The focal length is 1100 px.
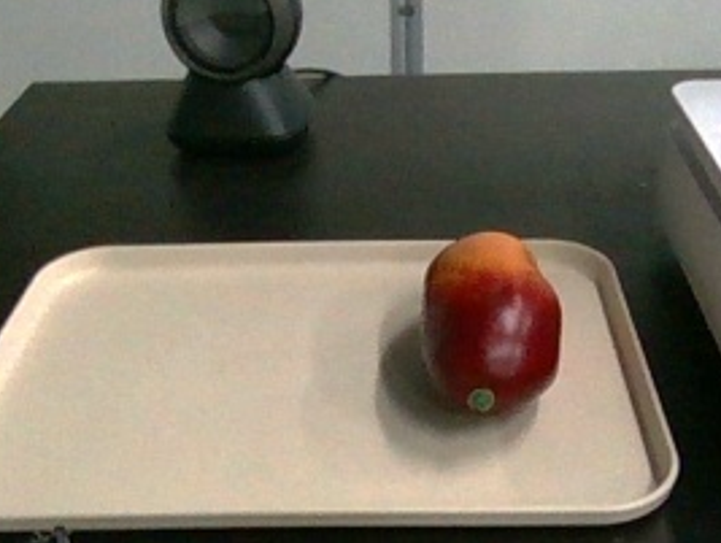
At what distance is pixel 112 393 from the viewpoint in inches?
19.65

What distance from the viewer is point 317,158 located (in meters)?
0.730

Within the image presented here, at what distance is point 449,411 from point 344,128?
347 millimetres

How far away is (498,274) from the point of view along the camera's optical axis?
45.7 centimetres

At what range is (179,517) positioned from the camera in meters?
0.413

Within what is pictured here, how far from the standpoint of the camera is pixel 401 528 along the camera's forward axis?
0.413m

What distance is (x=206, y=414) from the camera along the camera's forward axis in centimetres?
48.0

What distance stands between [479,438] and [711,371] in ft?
0.385

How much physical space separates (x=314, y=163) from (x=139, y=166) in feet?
0.382

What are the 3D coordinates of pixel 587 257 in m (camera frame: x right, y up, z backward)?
(0.119, 0.007, -0.564)

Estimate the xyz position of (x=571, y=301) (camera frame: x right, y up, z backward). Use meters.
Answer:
(0.107, -0.015, -0.542)

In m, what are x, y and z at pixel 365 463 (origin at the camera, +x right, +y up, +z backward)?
(0.003, -0.079, -0.444)

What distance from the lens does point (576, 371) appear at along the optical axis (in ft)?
1.609

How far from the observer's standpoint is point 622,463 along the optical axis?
1.422 feet

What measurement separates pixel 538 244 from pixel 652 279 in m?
0.062

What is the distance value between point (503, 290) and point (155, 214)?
0.286 meters

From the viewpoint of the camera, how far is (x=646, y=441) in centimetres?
44.1

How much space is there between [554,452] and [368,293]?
0.508 feet

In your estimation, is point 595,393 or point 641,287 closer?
point 595,393
